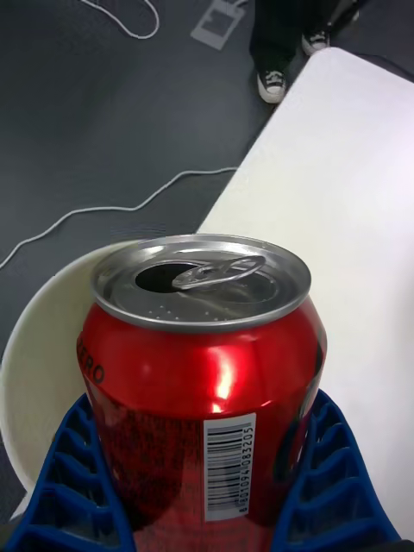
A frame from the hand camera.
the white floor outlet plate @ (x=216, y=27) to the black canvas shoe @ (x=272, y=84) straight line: 409 mm.
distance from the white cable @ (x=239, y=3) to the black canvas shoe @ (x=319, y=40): 407 mm.
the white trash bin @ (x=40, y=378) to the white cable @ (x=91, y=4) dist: 1821 mm.
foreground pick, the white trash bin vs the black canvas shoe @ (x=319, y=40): The white trash bin.
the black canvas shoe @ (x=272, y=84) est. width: 111 mm.
